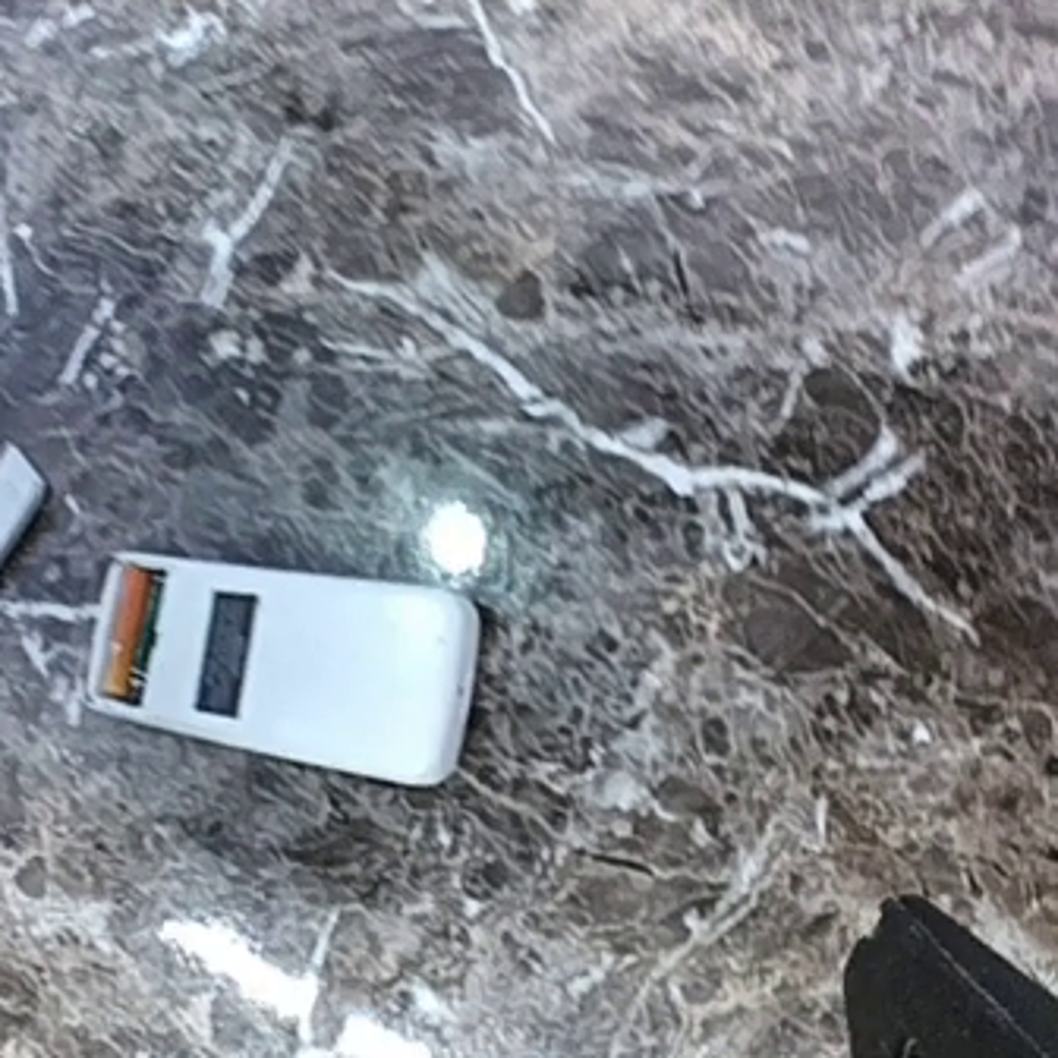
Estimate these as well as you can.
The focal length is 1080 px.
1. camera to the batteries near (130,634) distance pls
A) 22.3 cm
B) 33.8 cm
B
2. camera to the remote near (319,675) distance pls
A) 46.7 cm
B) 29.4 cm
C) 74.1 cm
B
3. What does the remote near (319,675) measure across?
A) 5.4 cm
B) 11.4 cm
A
